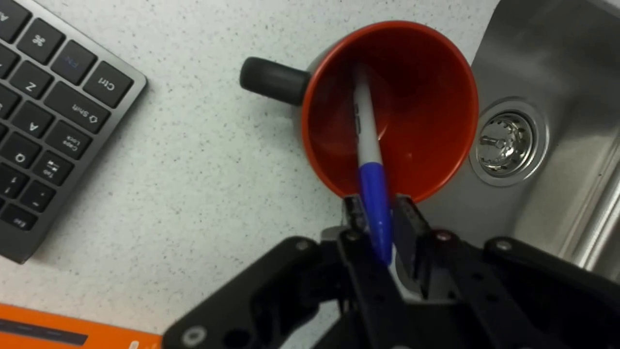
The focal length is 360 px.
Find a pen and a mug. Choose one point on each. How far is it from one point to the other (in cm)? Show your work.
Pen: pixel (368, 128), depth ≈ 19.0 cm
Mug: pixel (426, 97), depth ≈ 20.7 cm
Difference in the image plane ≈ 4.2 cm
Depth difference = 20.7 - 19.0 = 1.7 cm
Straight-line distance = √(difference in the image plane² + depth difference²) = √(4.2² + 1.7²) = 4.5 cm
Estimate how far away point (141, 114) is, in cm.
22.5
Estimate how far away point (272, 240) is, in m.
0.263
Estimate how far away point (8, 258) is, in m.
0.212
